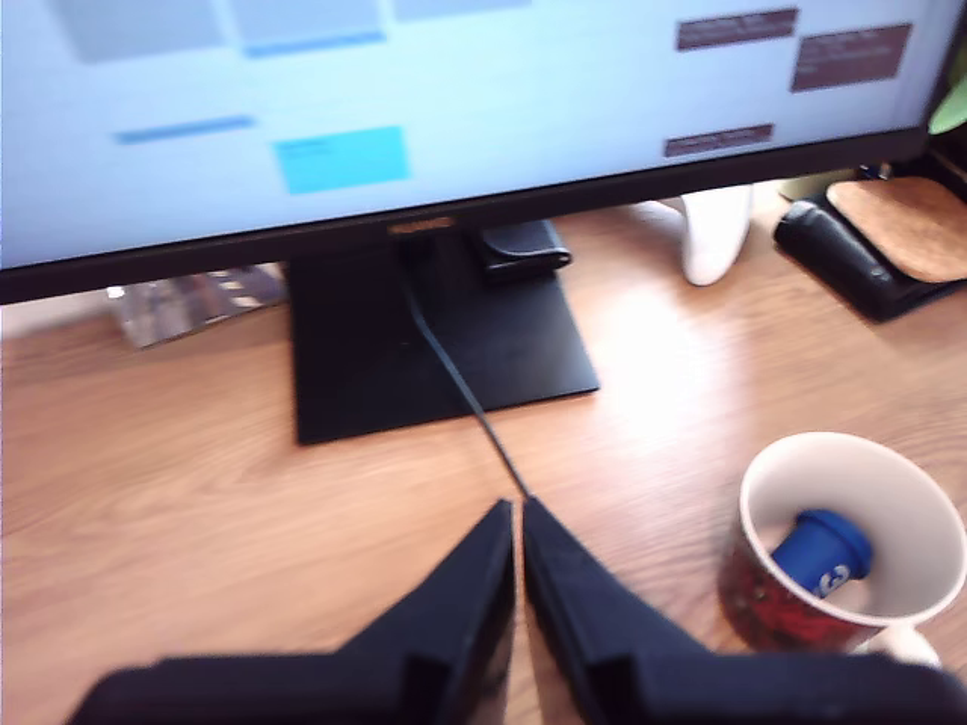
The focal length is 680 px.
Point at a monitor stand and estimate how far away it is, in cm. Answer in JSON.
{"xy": [370, 376], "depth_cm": 42.2}
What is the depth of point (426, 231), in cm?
34.3
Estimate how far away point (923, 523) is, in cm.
27.5
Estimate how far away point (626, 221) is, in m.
0.524
